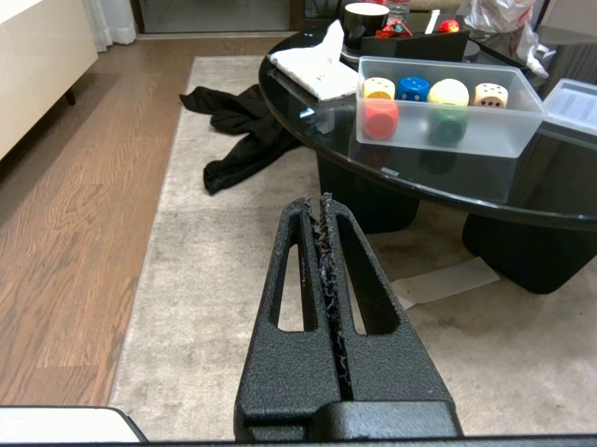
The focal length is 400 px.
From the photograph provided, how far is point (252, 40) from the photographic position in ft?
7.178

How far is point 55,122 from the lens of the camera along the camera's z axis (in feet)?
4.863

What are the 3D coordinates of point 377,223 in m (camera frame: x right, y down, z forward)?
(0.205, -0.001, 1.062)

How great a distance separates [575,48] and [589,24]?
2.274 feet

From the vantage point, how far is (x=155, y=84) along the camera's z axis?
1.761 metres

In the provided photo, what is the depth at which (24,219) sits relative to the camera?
3.550ft

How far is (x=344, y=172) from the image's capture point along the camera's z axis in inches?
36.61

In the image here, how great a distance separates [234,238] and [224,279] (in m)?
0.136

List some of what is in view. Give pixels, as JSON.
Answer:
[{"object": "clear box", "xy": [487, 134]}]

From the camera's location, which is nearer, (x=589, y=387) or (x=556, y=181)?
(x=556, y=181)

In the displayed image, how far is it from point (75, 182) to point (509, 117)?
116.1 centimetres

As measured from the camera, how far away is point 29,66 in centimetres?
122.7

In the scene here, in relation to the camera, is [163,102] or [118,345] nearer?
[118,345]

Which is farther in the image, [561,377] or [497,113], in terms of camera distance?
[561,377]

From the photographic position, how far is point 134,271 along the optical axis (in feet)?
3.138

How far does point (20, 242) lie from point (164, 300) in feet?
1.484

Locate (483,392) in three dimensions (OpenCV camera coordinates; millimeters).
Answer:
(342, 313, 768)

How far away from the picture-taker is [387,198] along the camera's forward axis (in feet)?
3.278
